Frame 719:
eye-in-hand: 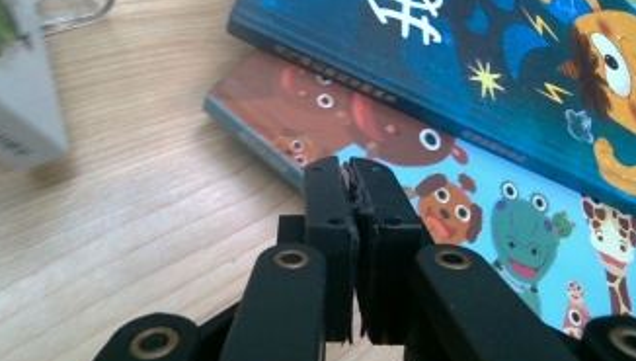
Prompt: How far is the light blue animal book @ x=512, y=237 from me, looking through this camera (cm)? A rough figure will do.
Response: About 16cm.

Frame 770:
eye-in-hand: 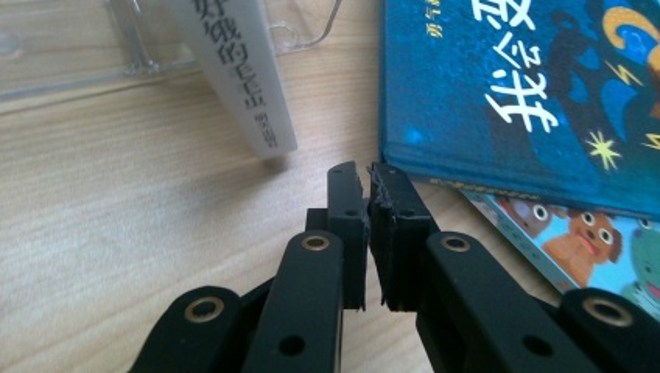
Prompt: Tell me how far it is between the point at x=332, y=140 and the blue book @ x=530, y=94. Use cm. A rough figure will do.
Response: About 9cm.

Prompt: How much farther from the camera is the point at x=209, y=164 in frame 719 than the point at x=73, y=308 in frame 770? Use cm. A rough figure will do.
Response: 5cm.

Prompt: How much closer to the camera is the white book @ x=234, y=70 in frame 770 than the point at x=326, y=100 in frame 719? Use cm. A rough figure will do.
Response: 8cm.

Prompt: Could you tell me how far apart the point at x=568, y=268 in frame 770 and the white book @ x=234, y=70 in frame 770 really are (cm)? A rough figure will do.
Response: About 14cm.

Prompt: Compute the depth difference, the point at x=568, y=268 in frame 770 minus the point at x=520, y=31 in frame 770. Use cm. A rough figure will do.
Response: About -4cm.

